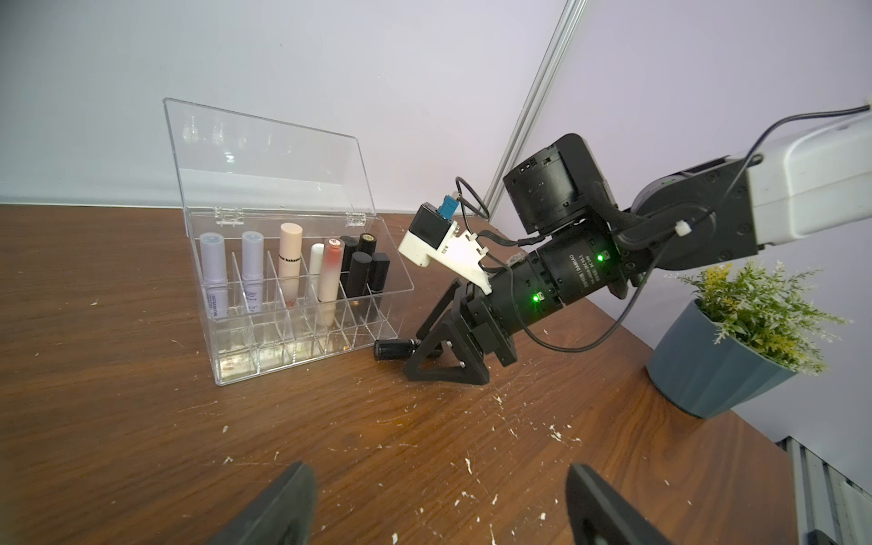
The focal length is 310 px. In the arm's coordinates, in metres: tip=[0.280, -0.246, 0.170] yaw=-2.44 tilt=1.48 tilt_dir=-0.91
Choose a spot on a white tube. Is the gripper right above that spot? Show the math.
White tube: pixel (213, 258)
Going straight down, the gripper lands: below the image
Offset right in the image ≈ -0.171 m
Offset up in the image ≈ 0.181 m
Image right, in the arm's axes = (cos(yaw), sin(yaw)) = (cos(-2.44), sin(-2.44)) = (-0.764, -0.645)
Image up, in the arm's axes = (-sin(yaw), cos(yaw)) = (0.645, -0.764)
Move = offset right · image right + offset up · image up = -0.171 · (-0.764, -0.645) + 0.181 · (0.645, -0.764) = (0.247, -0.028) m
Goal = tip + move = (0.280, -0.246) + (0.247, -0.028) = (0.527, -0.274) m
Length of the move = √(0.247² + (-0.028)²) = 0.249 m
Lined up (within 0.02 m)? 0.249 ≥ 0.02, so no
